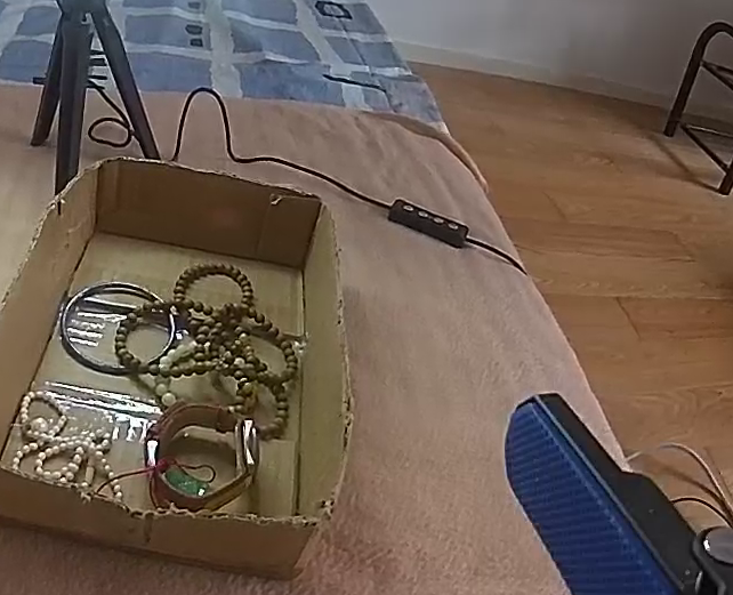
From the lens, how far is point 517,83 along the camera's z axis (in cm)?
195.5

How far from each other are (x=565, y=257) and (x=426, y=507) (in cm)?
97.8

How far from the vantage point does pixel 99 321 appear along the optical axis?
415 mm

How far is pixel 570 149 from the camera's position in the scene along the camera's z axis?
1.688m

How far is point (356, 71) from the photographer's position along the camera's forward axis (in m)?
0.885

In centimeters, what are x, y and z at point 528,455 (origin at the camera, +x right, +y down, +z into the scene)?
(2.7, 2.6, 11.2)

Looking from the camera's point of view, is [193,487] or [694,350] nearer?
[193,487]

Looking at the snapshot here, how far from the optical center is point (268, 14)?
101.5cm

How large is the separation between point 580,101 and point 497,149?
57.9 cm

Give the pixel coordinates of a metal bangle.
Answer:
[102, 322]

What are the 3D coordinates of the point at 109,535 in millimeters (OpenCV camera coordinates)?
(-110, 111, 290)

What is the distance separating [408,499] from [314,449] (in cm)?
6.5

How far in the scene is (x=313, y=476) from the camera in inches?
13.80

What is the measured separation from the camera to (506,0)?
1.821m

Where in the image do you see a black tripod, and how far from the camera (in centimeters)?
(71, 86), 45.7 centimeters

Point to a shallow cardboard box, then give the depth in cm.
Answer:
[324,294], 43.4 cm

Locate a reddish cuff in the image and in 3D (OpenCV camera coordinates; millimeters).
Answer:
(204, 459), at (-82, 87, 359)

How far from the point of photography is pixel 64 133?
0.468 m

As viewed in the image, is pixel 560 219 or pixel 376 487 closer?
pixel 376 487

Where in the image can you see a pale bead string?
(62, 442)

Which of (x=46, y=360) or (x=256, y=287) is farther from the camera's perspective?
(x=256, y=287)

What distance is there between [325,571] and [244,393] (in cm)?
11.4
